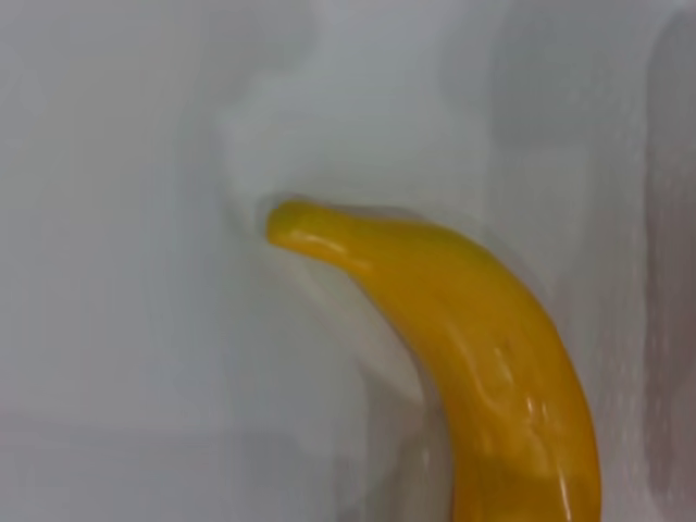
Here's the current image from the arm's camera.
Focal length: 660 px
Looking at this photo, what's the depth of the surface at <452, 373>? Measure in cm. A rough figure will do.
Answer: 18 cm
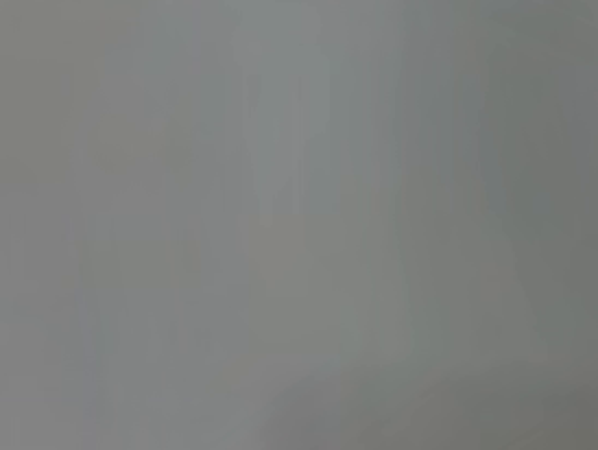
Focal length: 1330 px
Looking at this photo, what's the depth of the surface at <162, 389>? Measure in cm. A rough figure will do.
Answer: 29 cm
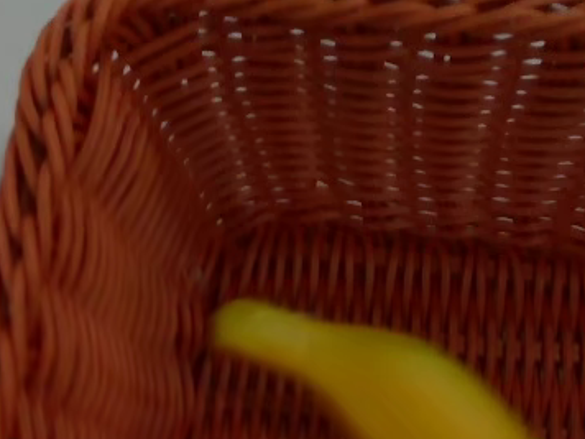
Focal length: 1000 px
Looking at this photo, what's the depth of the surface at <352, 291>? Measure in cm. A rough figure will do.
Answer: 29 cm
